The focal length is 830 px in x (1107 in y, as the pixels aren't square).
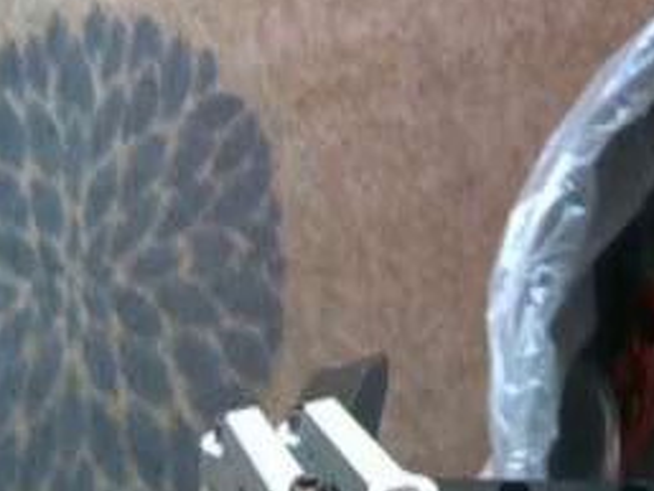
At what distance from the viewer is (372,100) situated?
497 mm

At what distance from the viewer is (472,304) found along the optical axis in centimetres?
46.6

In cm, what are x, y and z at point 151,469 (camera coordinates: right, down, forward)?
(-9.1, 9.0, 49.9)

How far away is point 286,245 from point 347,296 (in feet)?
0.14

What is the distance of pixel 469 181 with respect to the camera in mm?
476

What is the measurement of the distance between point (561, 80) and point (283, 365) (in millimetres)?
201

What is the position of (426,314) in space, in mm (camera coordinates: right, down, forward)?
(57, 29, 471)

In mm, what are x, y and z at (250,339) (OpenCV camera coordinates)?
(-39, 38, 493)

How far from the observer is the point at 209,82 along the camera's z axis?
52.4 centimetres

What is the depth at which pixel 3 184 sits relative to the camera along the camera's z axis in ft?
1.79

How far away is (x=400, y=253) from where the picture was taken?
18.83 inches

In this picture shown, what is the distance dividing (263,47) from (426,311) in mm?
159

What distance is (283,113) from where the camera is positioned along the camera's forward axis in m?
0.51

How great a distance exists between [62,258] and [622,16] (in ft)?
1.14

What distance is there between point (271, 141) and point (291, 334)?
0.286ft

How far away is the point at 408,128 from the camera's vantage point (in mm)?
489

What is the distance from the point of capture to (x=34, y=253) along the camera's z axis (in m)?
0.53

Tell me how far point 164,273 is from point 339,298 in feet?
0.34
